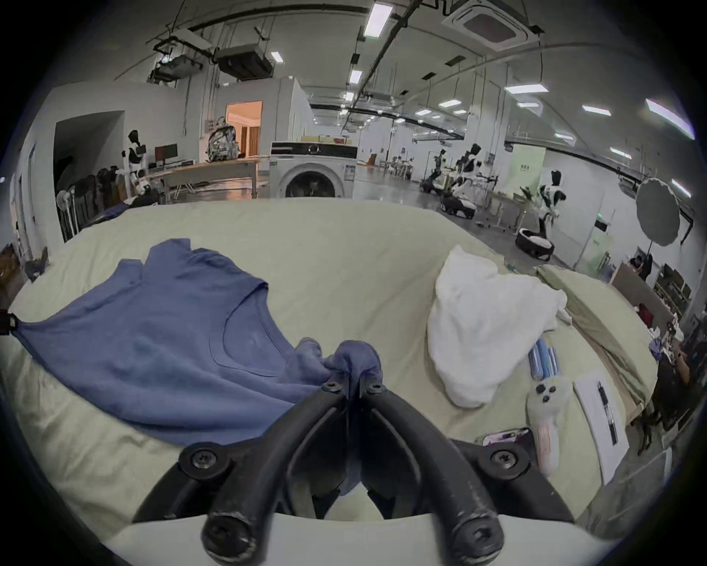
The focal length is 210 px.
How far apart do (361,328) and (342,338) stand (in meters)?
0.031

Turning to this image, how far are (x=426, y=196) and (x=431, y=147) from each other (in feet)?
7.708

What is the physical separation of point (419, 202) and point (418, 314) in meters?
4.988

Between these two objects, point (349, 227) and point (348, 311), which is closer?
point (348, 311)

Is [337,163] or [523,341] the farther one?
[337,163]

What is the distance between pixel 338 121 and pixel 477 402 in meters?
8.543

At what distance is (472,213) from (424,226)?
12.538 feet

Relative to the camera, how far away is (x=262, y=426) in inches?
5.13

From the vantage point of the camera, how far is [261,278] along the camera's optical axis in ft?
1.126

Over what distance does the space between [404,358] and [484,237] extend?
3.528 meters

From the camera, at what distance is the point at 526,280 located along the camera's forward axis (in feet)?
1.354

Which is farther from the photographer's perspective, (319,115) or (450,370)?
(319,115)

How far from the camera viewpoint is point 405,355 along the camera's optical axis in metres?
0.248

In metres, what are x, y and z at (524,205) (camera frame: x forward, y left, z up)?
(3.119, -3.447, 1.560)

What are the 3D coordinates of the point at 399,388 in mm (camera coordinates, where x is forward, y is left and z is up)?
(209, -51, -117)

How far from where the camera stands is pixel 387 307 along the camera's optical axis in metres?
0.319

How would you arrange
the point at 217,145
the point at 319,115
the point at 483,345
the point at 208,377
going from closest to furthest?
the point at 208,377 < the point at 483,345 < the point at 217,145 < the point at 319,115

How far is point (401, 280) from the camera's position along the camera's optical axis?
383 millimetres

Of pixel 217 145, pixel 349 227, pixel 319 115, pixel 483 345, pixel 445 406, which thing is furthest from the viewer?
pixel 319 115

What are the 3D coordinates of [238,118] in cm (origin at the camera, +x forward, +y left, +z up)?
(439.0, 345.1, 494.1)

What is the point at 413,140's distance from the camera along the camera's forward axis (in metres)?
5.989

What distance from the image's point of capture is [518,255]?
2556 mm

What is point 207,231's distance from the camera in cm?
48.3
